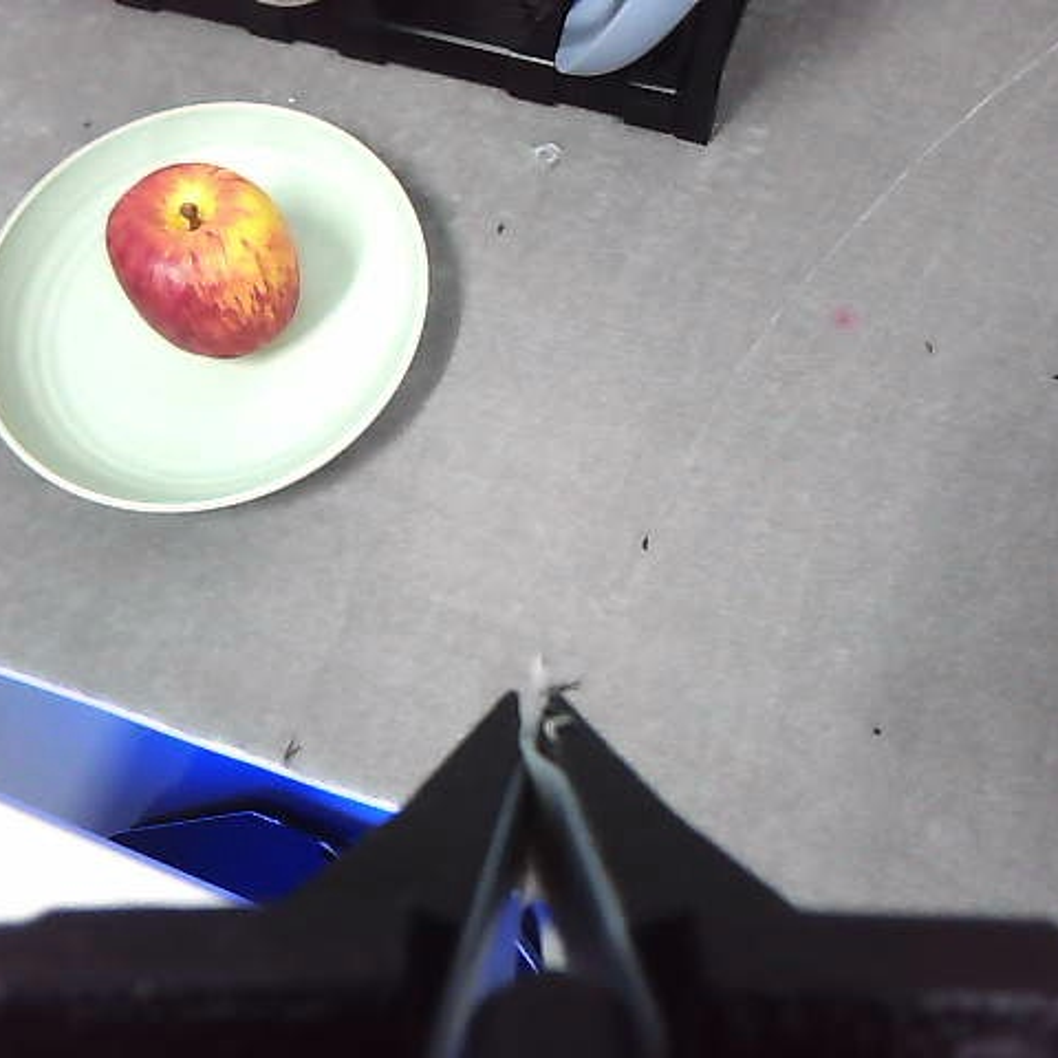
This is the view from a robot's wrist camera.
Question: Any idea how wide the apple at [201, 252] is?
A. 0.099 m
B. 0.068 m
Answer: B

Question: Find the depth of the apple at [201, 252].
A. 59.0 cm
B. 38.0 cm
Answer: B

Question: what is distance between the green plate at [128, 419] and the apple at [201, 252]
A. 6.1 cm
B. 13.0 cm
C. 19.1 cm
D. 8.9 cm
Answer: D

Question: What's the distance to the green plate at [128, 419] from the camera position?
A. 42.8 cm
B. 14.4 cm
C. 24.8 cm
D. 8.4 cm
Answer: A

